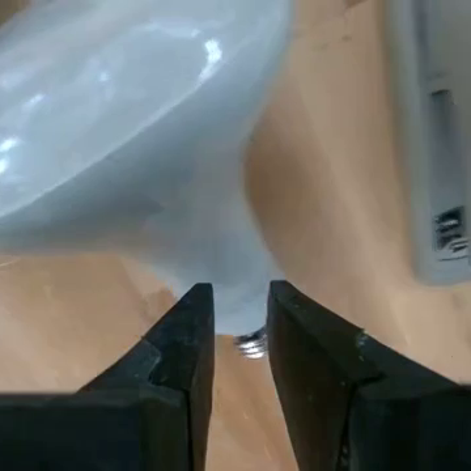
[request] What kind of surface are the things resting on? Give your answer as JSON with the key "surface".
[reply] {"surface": "light brown, wood-like surface"}
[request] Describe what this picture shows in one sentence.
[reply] Two dark gripper fingers are at the narrow metal end of a glossy white light bulb lying on a light brown surface, with a pale grey object at the right edge.
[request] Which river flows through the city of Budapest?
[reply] The Danube
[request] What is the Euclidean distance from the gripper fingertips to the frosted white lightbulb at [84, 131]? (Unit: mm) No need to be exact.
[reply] 57 mm.
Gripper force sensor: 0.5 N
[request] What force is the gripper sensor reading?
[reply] The gripper force sensor reads 0.5 N.
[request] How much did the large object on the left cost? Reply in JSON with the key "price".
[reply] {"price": "can't tell from the photo"}
